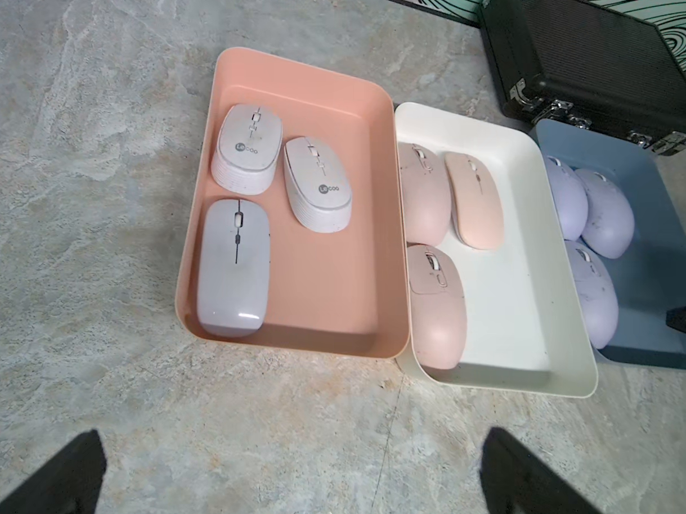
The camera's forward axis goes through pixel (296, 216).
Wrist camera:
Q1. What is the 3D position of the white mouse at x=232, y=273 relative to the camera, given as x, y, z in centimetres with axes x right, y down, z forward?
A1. -4.6, 3.4, 29.7

